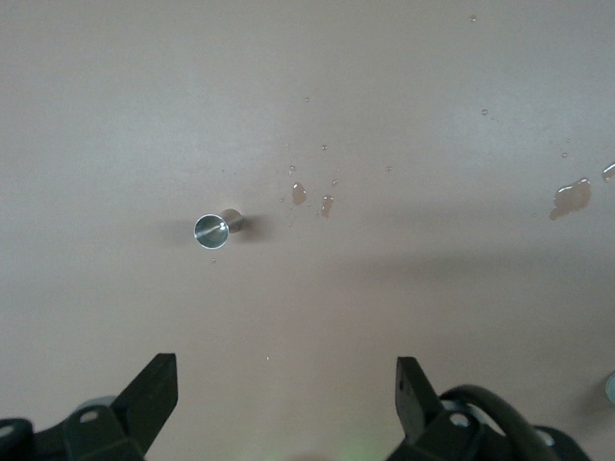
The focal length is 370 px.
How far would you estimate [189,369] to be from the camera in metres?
0.676

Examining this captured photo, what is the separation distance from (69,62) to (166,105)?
0.166 metres

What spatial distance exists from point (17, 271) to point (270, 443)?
0.551m

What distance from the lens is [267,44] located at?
1.910ft

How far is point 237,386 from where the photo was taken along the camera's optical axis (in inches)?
26.77

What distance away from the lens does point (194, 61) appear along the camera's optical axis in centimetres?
58.7

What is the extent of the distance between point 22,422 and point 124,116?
0.603 m

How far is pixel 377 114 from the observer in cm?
59.9

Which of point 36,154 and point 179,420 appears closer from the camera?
point 36,154

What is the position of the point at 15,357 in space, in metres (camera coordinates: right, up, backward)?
(-0.538, -0.225, -0.675)

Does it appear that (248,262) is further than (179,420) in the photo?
No

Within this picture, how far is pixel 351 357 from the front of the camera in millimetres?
669

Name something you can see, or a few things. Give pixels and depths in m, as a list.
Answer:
- jigger [214,228]: 0.531 m

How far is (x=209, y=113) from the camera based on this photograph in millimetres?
601

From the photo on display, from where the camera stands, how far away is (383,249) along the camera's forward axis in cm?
63.6

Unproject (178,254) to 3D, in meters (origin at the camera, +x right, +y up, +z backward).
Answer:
(-0.228, -0.033, -0.640)

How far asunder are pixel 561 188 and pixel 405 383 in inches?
24.65

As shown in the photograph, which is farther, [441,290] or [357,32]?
[441,290]
